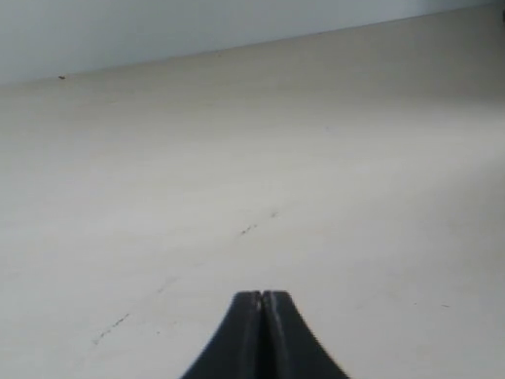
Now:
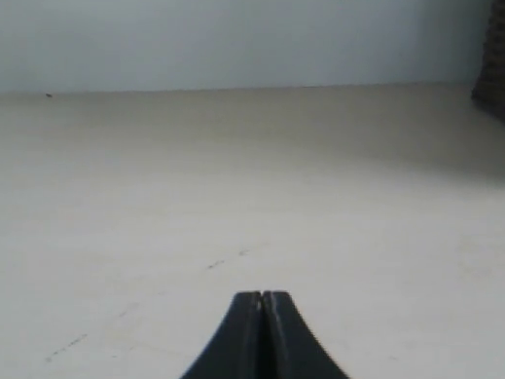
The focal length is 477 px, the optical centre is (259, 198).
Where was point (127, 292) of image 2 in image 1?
[163, 268]
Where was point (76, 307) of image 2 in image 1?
[115, 287]
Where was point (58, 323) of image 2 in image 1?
[100, 306]
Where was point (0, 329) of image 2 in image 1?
[45, 317]
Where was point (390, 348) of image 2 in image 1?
[438, 297]
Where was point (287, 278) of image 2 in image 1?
[322, 236]
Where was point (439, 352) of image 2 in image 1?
[490, 295]
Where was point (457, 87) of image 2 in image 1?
[486, 9]
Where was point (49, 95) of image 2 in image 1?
[62, 78]
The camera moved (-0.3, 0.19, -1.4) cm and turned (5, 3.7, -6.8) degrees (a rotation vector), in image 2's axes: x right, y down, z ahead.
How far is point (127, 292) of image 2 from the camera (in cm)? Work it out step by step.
In image 1: (163, 268)
Lens distortion: small
Corrected for the turn = (163, 268) rotated by (-5, -3.7, 6.8) degrees = (118, 298)
Shift in x = 118 − 127 = -9 px, too small to triangulate
Depth by eye ≈ 35.9 cm
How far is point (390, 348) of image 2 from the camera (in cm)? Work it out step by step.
In image 1: (438, 297)
Lens distortion: small
Corrected for the turn = (438, 297) rotated by (-5, -3.7, 6.8) degrees = (392, 358)
Shift in y = 358 − 348 = 10 px
Pixels from centre = 358 − 198 = 160 px
Depth = (focal length × move down − pixels from centre × move ahead) ÷ shift = (477 × 0.19 − 160 × (-1.4)) ÷ 10 = (90.63 − (-224)) ÷ 10 = 314.63 ÷ 10 = 31.5 cm
